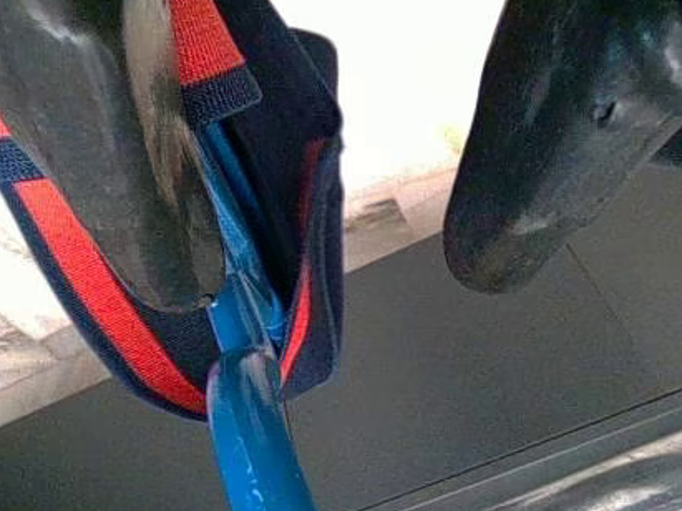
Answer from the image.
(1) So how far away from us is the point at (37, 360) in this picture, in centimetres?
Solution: 106.9 centimetres
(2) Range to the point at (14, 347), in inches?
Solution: 41.0 inches
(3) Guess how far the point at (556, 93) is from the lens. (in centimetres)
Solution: 6.7 centimetres
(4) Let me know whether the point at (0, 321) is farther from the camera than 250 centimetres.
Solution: nope
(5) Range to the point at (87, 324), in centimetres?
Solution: 13.5 centimetres
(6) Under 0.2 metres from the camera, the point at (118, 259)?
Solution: yep
